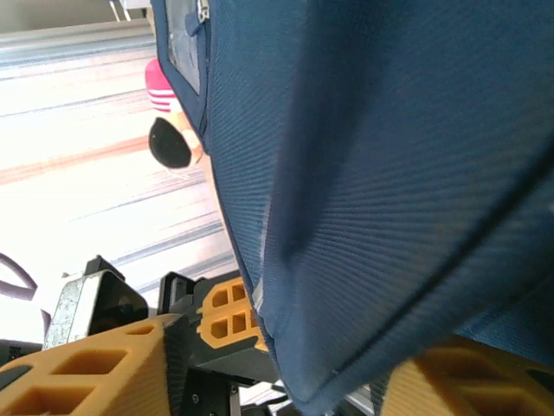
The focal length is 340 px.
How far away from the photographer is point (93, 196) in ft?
2.26

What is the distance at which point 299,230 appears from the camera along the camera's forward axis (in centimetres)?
9.6

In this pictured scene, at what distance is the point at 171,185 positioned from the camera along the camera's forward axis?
0.74 m

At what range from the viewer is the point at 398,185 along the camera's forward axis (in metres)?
0.06

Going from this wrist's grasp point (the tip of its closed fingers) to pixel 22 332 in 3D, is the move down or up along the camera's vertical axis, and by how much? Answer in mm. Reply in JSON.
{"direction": "down", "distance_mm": 194}

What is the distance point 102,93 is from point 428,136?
0.82 metres

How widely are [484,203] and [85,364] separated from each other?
0.08m

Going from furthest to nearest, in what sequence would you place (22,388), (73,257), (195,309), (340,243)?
(73,257), (195,309), (340,243), (22,388)

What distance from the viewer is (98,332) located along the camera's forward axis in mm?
141

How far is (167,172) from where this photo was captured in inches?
29.28

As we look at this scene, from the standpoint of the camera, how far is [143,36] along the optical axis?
30.39 inches

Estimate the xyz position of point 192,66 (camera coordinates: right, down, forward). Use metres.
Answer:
(-0.067, -0.109, 0.260)

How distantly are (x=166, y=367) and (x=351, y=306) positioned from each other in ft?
0.14

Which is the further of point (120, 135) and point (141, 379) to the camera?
point (120, 135)

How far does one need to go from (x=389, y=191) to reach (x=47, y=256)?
754mm

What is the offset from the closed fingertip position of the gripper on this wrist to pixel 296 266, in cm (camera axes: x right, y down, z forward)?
(0.4, -1.8, 0.6)

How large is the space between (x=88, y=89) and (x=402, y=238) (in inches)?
32.48

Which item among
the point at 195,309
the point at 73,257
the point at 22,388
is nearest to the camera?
the point at 22,388

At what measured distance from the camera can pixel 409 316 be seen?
0.06 m

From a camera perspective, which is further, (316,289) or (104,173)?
(104,173)

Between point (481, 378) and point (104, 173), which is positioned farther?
point (104, 173)

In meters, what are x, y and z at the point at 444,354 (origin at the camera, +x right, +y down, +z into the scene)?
(0.035, 0.031, 0.071)

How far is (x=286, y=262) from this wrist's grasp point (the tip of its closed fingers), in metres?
0.02

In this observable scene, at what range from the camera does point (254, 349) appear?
16.2cm

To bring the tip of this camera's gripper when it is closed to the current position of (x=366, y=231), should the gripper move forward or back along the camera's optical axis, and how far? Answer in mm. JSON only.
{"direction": "back", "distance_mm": 23}

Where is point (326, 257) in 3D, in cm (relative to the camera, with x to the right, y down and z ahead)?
(1.2, 1.3, 8.5)

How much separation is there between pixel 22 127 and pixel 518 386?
843 millimetres
